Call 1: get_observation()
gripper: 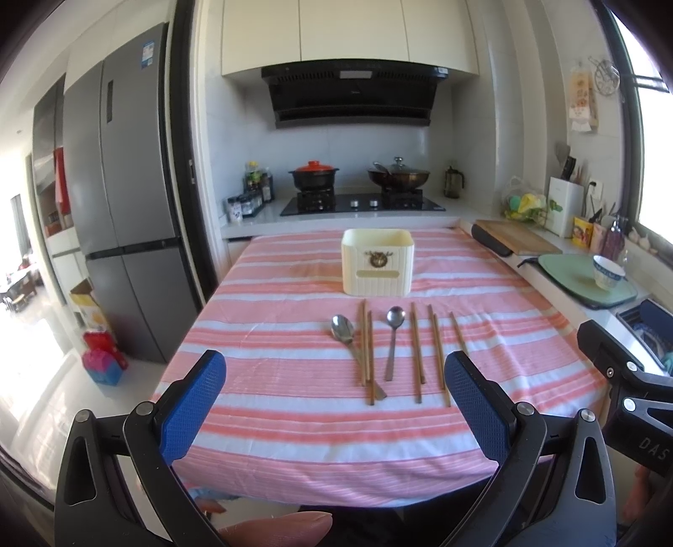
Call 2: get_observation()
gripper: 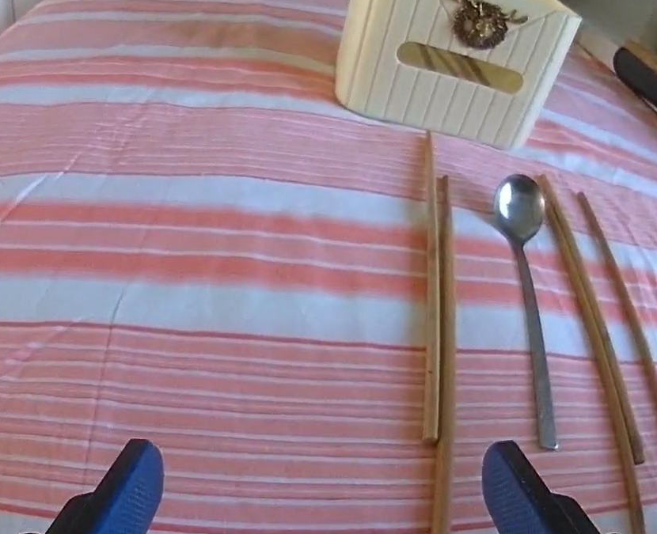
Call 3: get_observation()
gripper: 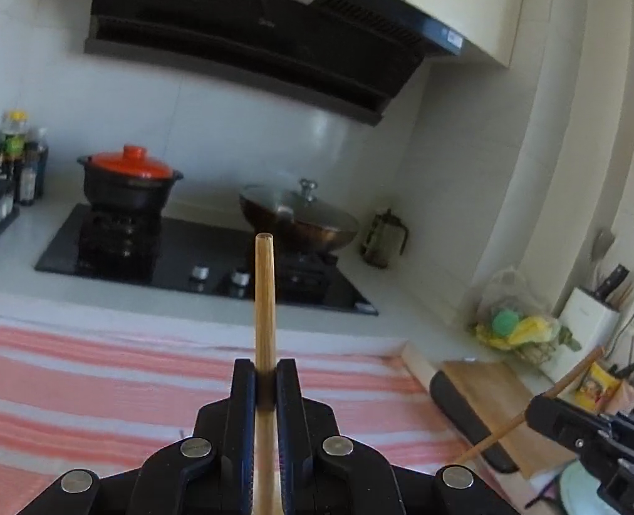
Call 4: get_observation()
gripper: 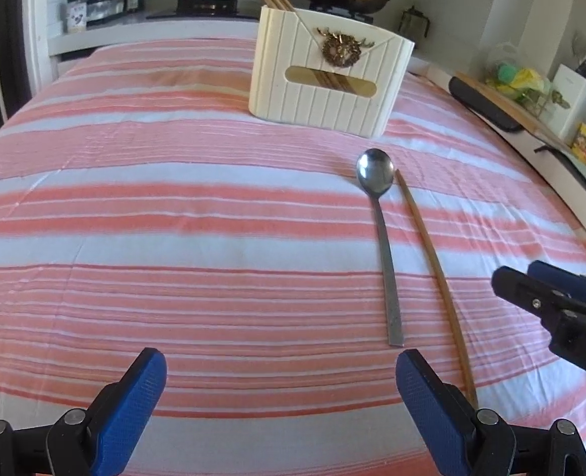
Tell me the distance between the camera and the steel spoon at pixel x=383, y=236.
around 216 millimeters
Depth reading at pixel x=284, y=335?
around 150 millimeters
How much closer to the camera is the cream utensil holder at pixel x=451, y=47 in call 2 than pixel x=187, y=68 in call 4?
113 millimeters
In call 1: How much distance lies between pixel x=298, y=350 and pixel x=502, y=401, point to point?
around 413 millimeters
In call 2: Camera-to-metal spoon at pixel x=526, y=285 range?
around 254 millimeters
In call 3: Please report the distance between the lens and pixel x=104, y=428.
around 402 millimeters
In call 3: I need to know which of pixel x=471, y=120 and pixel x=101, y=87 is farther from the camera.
pixel x=471, y=120
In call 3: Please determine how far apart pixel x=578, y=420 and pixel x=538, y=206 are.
around 996 millimeters
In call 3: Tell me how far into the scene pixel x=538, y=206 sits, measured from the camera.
around 977 millimeters
